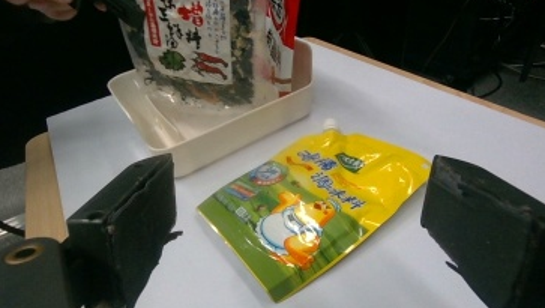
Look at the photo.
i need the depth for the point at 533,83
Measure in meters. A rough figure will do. 1.60 meters
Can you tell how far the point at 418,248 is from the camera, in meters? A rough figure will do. 0.27 meters
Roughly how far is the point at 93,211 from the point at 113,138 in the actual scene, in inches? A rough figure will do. 18 inches
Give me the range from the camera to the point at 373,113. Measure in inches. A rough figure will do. 17 inches
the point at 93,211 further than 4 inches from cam no
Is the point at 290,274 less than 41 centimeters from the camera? yes
